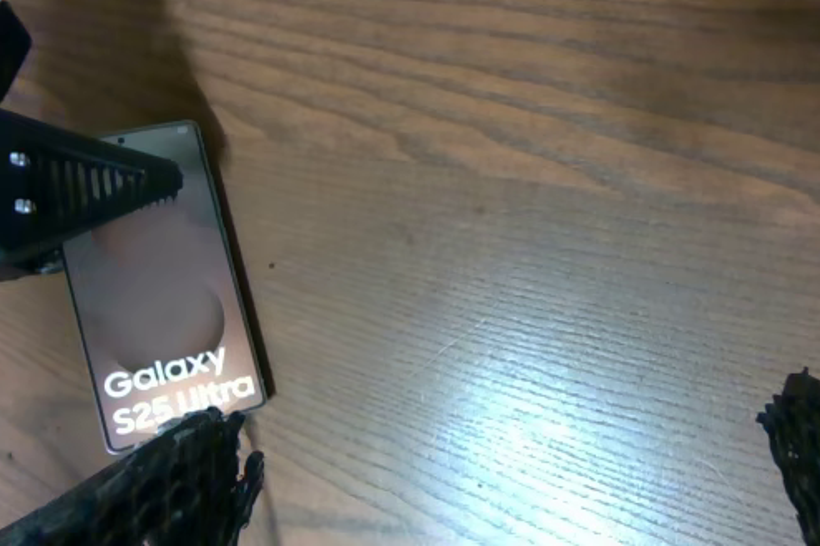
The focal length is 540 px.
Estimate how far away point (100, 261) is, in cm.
28.6
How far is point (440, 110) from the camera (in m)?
0.254
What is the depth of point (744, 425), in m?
0.216
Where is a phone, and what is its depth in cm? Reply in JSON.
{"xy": [163, 322], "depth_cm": 29.0}
